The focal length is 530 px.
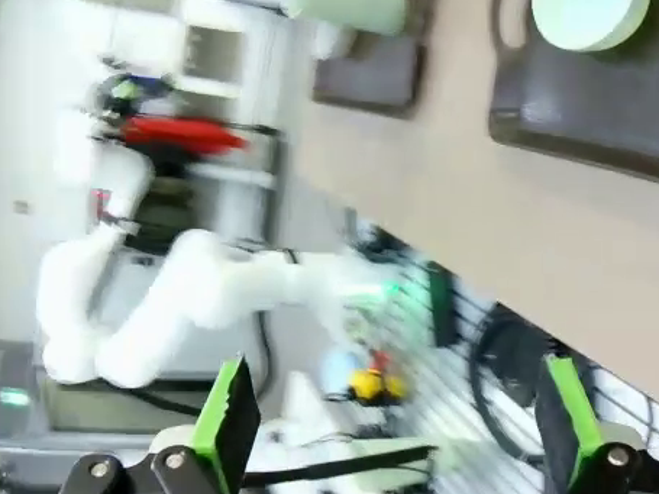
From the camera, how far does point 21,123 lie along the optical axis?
3583 mm

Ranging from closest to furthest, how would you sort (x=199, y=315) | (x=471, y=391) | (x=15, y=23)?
(x=471, y=391) < (x=199, y=315) < (x=15, y=23)

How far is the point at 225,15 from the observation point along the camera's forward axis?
3891 millimetres

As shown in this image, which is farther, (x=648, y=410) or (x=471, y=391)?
(x=471, y=391)

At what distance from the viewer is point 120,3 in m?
3.595

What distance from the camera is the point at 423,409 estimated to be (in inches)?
35.28

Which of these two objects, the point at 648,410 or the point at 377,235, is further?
the point at 377,235

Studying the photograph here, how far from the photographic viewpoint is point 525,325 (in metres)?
0.660

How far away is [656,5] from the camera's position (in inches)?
13.12

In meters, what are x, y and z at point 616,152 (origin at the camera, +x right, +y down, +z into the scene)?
(0.231, -0.076, 0.377)

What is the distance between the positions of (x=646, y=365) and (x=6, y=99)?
172.60 inches

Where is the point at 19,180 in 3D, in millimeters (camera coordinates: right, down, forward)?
(-2497, -504, 3693)

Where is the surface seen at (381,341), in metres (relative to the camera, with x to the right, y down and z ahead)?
(0.099, 0.183, 1.006)

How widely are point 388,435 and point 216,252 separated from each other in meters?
0.466

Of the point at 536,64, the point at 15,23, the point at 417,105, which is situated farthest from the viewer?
the point at 15,23

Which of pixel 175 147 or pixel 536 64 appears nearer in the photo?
pixel 536 64

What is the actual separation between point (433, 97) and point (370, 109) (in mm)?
155

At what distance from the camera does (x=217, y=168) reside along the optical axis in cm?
403.8

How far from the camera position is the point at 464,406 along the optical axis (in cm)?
79.1

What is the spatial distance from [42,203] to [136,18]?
163.7 cm

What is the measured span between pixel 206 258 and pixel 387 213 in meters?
0.353

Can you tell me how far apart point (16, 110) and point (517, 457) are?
13.771 ft

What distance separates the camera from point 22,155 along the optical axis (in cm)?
365.0
